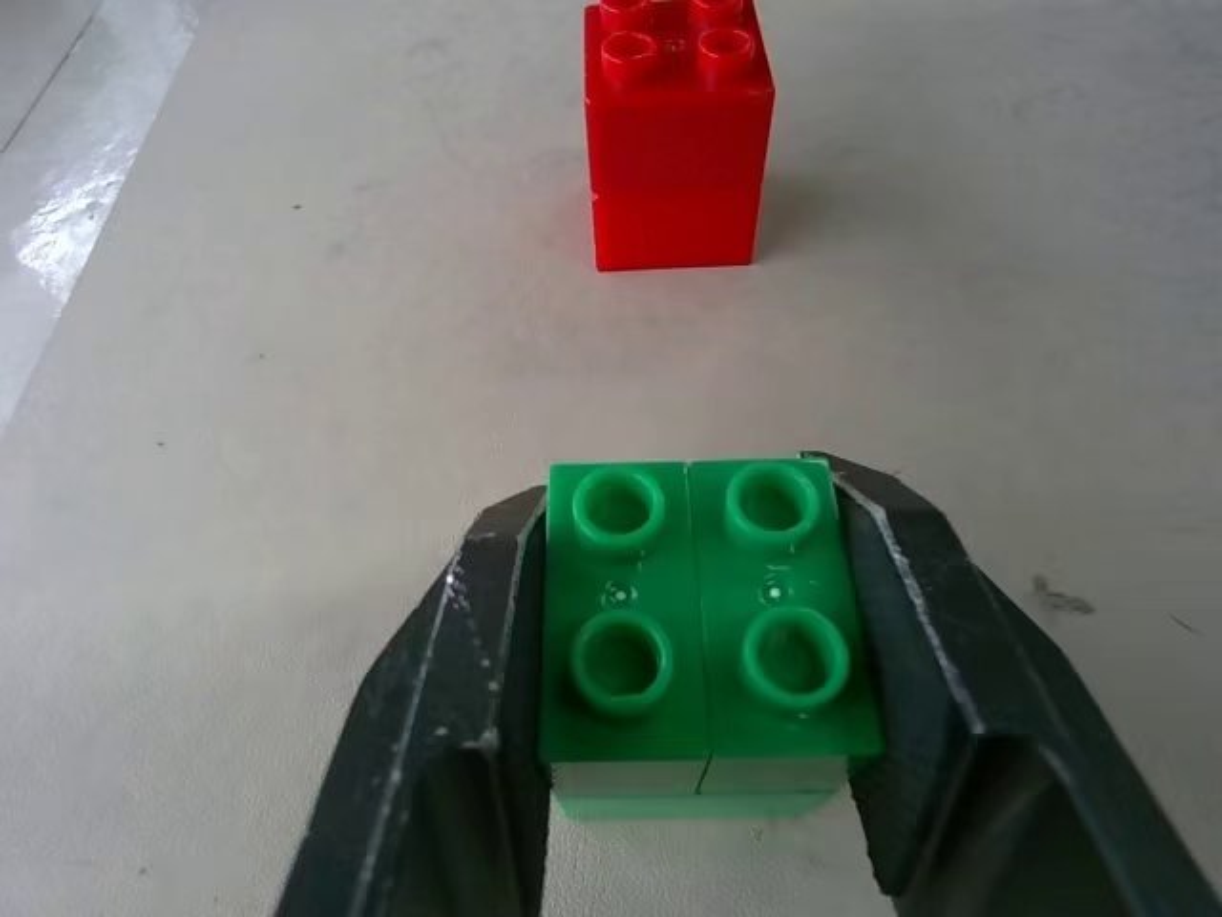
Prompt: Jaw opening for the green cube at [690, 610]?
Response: 3.2 cm

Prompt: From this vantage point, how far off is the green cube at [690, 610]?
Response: 7.8 cm

